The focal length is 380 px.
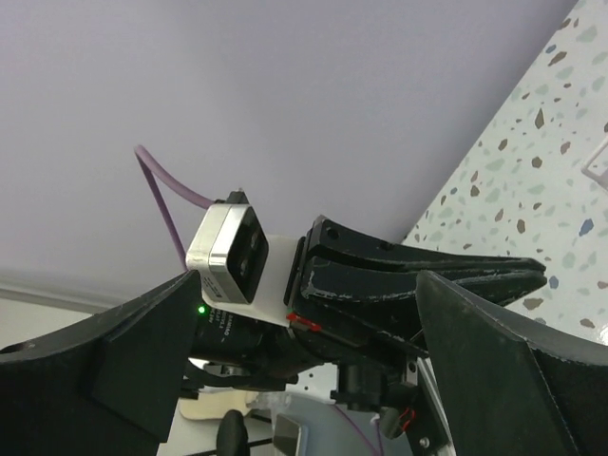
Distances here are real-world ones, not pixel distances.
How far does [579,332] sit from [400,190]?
1.282ft

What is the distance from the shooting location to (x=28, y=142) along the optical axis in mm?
569

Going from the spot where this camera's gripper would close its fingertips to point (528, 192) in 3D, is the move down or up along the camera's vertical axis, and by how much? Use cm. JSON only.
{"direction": "up", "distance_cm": 7.5}

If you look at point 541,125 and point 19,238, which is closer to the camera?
point 541,125

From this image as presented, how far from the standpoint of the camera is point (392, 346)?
0.221 m

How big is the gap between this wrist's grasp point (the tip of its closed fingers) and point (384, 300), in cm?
6.6

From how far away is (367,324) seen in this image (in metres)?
0.207

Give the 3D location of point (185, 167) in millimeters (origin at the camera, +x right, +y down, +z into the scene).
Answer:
(-213, -112, 632)

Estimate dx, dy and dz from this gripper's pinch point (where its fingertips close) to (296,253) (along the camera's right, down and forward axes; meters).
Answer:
(-0.007, -0.006, 0.078)

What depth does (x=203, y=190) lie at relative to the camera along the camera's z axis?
0.662 metres

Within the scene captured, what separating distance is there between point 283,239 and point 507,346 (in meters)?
0.166

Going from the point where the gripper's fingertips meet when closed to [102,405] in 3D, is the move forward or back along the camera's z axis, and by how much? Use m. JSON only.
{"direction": "back", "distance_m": 0.068}

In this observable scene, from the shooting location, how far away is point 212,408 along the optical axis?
90.26 inches

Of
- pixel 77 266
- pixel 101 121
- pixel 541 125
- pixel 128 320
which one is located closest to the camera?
pixel 128 320

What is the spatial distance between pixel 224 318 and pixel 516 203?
0.452 meters

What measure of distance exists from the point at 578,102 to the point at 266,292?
0.506 meters

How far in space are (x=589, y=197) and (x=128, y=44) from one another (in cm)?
62.5

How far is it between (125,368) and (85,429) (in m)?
0.017

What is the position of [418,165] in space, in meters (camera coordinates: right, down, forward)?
(0.199, -0.126, 0.695)

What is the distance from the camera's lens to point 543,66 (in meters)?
0.546

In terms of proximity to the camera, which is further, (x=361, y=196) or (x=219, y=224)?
(x=361, y=196)

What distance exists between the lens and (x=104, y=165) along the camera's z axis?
609 millimetres

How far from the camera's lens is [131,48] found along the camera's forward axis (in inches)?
20.22

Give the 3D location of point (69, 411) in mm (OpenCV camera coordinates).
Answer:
(-47, 34, 71)

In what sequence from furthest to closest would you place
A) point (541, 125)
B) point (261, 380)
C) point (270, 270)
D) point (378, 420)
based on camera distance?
1. point (378, 420)
2. point (541, 125)
3. point (261, 380)
4. point (270, 270)

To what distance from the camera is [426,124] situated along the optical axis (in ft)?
2.125
